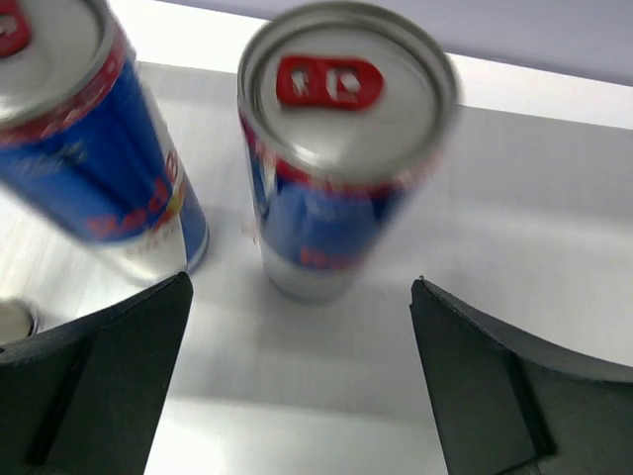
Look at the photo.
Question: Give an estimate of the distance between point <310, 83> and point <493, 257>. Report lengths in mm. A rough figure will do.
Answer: approximately 173 mm

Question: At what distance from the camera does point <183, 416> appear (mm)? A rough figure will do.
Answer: approximately 179 mm

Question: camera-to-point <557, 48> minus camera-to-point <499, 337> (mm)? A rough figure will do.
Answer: approximately 256 mm

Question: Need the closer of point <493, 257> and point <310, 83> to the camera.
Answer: point <310, 83>

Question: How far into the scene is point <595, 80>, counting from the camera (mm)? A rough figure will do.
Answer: approximately 358 mm

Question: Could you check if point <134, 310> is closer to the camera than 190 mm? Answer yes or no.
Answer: yes

